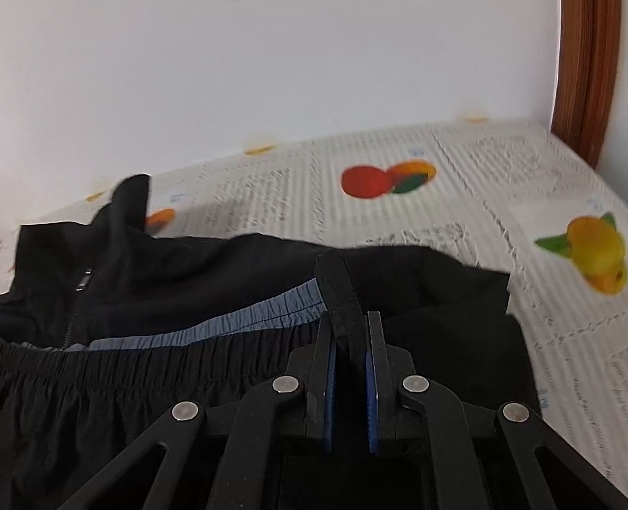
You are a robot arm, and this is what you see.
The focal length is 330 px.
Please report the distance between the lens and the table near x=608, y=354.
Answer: 4.5 in
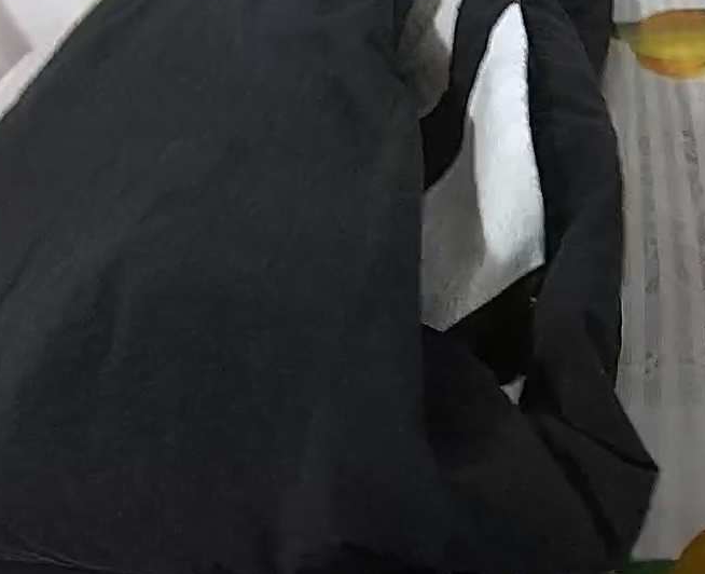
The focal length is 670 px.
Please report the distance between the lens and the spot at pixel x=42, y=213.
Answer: 6.0 in
